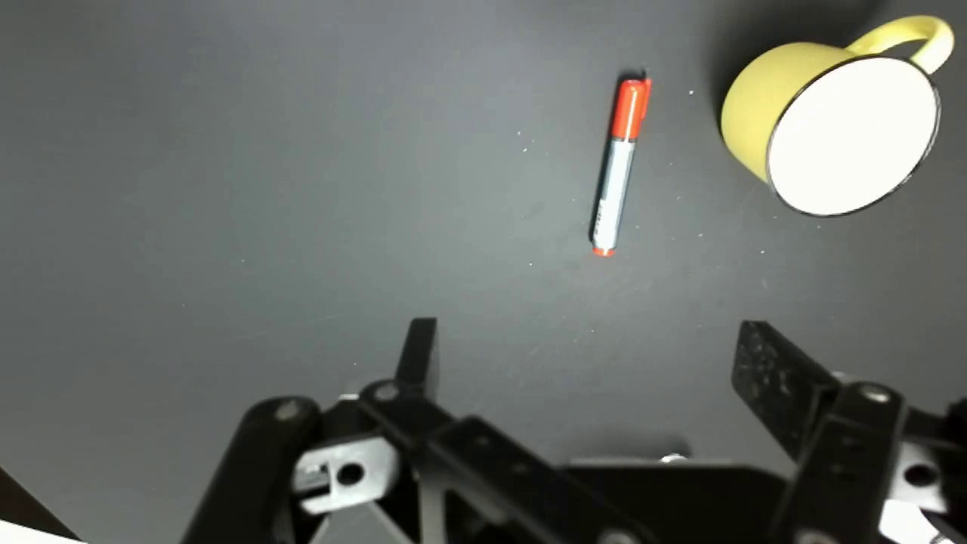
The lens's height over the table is 393 millimeters.
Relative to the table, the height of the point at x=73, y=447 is 0 millimeters.
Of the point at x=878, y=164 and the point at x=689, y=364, the point at x=878, y=164 is higher.
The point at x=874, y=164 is 87 millimeters above the table.
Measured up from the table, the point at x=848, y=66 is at 87 millimeters.
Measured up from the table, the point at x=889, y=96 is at 87 millimeters.
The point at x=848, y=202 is 87 millimeters above the table.
